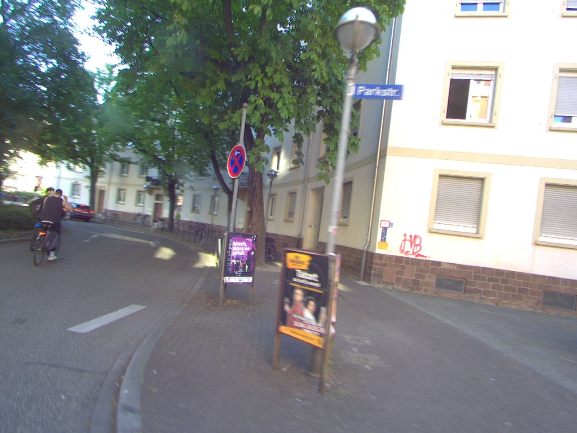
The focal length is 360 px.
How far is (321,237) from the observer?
16188mm

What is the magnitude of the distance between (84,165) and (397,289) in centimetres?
4191

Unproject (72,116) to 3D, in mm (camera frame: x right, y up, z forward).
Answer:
(-10114, 4514, 16336)

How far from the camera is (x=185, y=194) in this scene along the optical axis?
34.2 metres

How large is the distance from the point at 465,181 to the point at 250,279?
7389mm

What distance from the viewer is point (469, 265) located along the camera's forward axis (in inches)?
401

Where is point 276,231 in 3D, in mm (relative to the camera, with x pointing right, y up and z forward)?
(-756, -930, 22029)

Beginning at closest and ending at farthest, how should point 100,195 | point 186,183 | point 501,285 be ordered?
point 501,285
point 186,183
point 100,195

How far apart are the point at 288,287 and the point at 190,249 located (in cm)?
937

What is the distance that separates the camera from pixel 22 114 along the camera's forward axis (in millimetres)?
14991

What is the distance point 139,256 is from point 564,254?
1250 cm

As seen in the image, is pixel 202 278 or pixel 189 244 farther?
pixel 189 244

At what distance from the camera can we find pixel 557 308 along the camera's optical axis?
32.0ft

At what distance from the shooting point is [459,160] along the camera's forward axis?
10428mm

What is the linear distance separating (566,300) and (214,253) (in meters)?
12.0

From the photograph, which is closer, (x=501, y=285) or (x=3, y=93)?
(x=501, y=285)

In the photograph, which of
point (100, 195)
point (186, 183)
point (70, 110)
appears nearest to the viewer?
point (70, 110)

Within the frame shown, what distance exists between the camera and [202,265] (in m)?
11.5

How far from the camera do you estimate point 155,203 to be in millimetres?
37025

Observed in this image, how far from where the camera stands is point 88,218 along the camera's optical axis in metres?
30.6

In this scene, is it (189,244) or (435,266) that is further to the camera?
(189,244)

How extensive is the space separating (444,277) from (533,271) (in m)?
2.24

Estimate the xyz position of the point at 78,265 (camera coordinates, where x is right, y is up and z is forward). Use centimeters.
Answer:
(-504, -113, 825)
